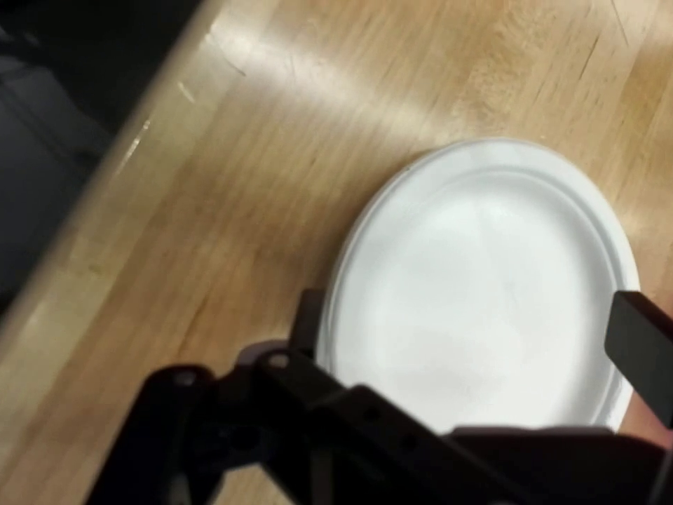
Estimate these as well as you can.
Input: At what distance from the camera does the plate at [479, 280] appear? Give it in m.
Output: Approximately 0.207 metres
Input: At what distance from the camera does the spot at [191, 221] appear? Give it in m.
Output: Approximately 0.170 metres
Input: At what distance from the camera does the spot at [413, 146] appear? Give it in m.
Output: Approximately 0.200 metres
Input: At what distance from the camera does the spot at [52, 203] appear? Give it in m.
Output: Approximately 1.038 metres
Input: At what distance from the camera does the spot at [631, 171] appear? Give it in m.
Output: Approximately 0.248 metres
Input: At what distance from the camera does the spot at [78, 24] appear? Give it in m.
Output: Approximately 1.035 metres
